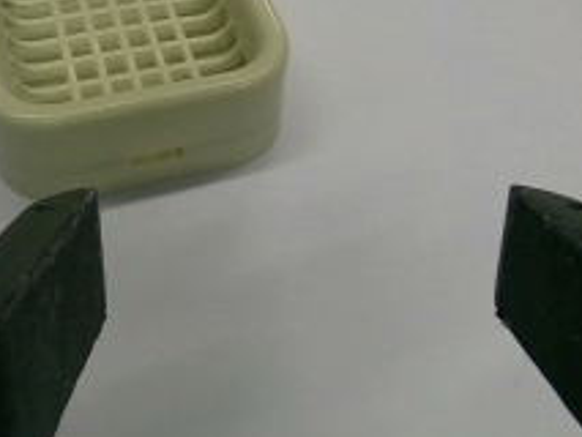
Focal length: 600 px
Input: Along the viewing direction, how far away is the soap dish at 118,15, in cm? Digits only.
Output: 18.2
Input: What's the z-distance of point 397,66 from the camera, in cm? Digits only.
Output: 21.0
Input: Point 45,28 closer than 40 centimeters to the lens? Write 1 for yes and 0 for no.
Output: 1
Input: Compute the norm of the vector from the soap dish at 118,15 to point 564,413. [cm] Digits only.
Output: 16.9
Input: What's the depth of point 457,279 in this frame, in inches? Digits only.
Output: 6.7
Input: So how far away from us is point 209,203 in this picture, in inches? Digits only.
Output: 6.7
